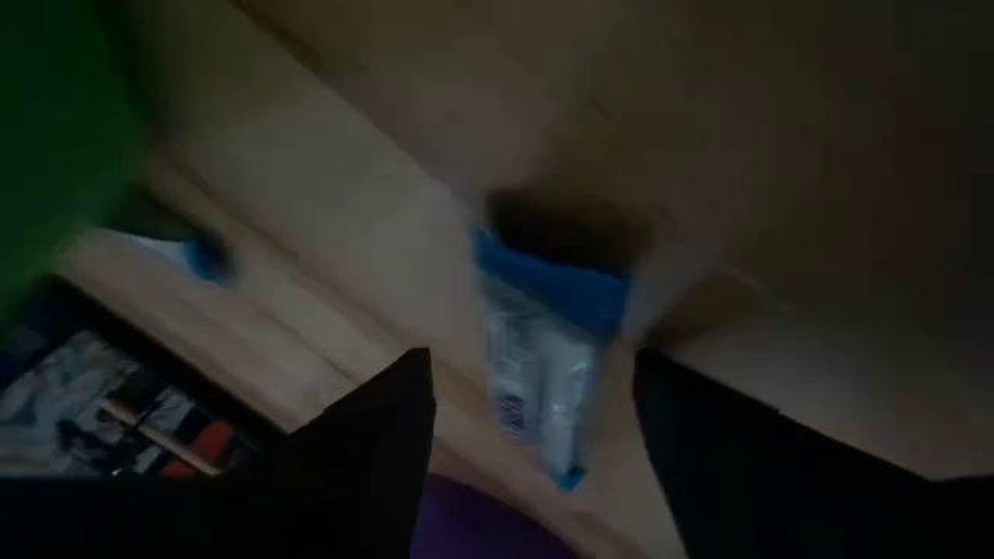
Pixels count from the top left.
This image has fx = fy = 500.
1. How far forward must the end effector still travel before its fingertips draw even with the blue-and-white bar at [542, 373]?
0.7 centimetres
